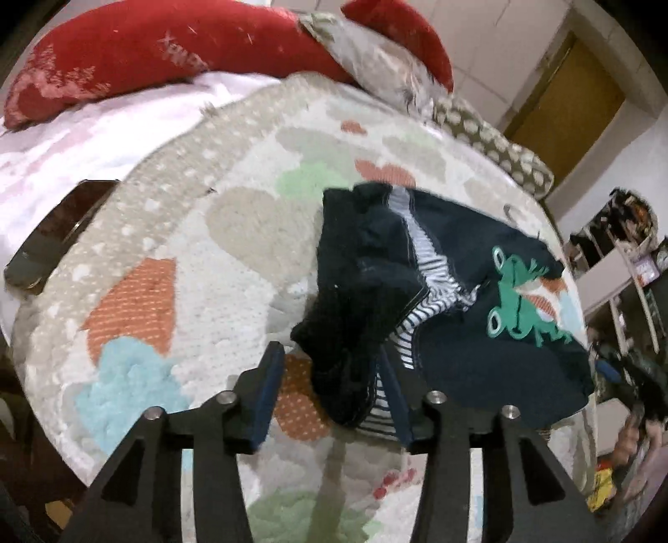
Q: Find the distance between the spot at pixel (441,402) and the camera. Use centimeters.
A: Roughly 7.0 centimeters
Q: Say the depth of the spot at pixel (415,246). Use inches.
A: Roughly 9.3 inches
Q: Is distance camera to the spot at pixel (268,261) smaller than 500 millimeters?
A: Yes
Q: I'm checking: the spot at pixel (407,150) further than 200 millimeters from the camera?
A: Yes
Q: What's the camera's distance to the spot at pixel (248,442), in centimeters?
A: Roughly 6.1 centimeters
